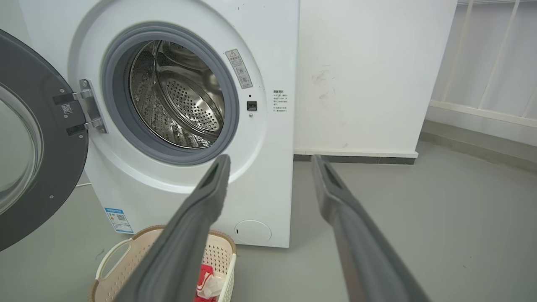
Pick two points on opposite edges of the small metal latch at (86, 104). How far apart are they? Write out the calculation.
True size ≈ 11.5 cm
Opposite edges: (79, 81), (94, 127)
Apparent size = √((94 − 79)² + (127 − 81)²) = 48 px
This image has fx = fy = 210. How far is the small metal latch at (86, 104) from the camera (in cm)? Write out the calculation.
Depth = focal length × true size / apparent size = 210 × 11.5 / 48 = 50.3 cm
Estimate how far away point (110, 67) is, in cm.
46.8
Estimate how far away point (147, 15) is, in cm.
40.6
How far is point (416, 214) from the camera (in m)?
0.79
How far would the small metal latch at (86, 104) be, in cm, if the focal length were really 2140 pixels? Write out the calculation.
Depth = focal length × true size / apparent size = 2140 × 11.5 / 48 = 512.7 cm
